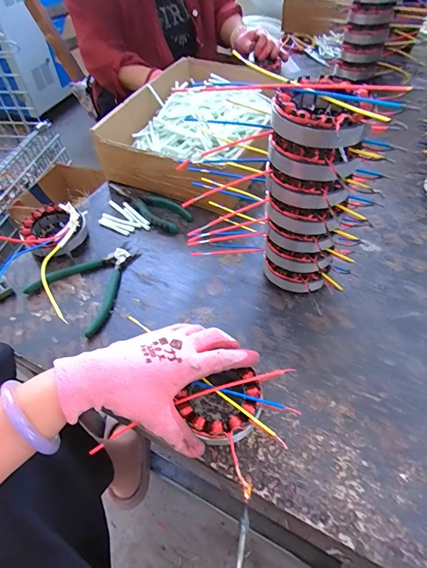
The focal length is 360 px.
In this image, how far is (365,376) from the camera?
1.258ft

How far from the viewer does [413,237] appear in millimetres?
521

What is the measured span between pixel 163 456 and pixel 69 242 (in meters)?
0.472

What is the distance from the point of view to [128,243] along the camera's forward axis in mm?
512

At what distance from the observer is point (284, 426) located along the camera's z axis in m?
0.353

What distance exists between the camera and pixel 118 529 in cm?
76.6

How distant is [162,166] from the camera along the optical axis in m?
0.529

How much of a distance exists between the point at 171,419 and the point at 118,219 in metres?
0.334

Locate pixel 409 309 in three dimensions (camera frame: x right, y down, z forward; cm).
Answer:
(23.8, 3.2, 43.5)

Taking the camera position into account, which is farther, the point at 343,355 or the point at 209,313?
the point at 209,313

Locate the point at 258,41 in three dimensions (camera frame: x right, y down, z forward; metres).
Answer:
(0.108, -0.579, 0.852)

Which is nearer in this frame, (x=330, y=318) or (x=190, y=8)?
(x=330, y=318)

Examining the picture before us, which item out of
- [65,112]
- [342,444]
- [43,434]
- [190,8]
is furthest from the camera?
[65,112]

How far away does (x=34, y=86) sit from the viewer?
171.3 centimetres

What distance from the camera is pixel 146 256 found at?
0.504 m

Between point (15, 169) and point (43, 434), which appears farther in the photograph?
point (15, 169)

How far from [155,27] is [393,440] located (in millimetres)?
995

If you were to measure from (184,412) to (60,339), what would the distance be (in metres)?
0.187

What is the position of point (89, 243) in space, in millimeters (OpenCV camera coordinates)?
(-182, -59, 523)

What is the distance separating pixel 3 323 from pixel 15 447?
211mm

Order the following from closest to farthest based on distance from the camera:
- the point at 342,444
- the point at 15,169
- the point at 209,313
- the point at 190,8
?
the point at 342,444
the point at 209,313
the point at 190,8
the point at 15,169

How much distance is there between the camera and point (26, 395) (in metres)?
0.285

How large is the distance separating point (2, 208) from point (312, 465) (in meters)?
1.062
